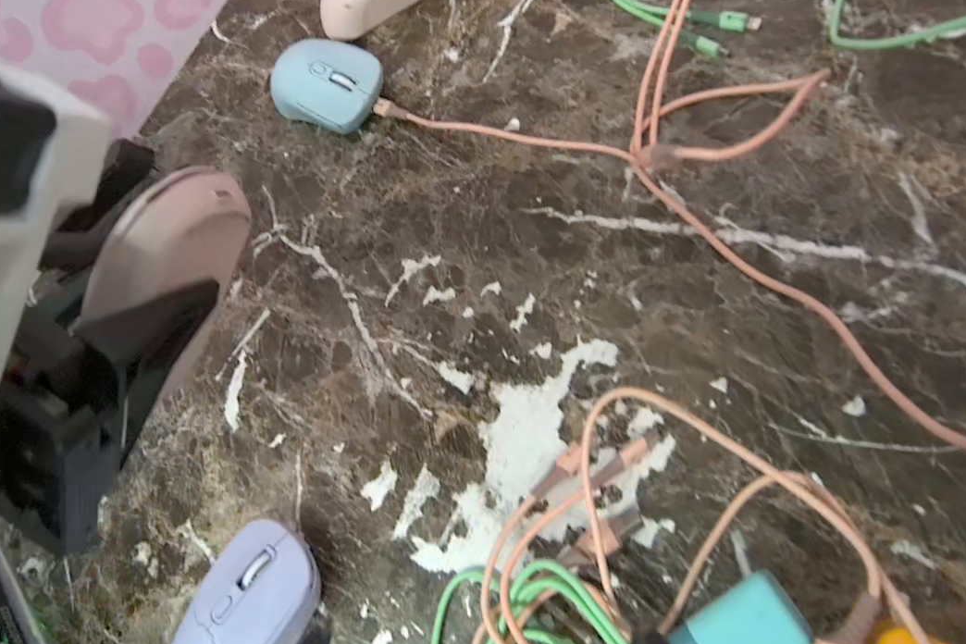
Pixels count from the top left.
How far does the arm still need to advance before the fingertips are even with the blue mouse seen at (325, 72)? Give it in mm. Tell me briefly.
379 millimetres or so.
Move the jaws to point at the teal charger cube seen at (737, 643): how far each way? Give it in mm. Tell me briefly.
Roughly 89 millimetres to the right and 122 millimetres down.
What forward advance puts the fingertips level with the teal charger cube seen at (737, 643)? Give it in mm. Tell me briefly.
Estimated 71 millimetres.
Work out how far left or right the blue mouse seen at (325, 72) is from the claw. Give it in mm. Tell me briefly.
Should be 109 millimetres to the left.
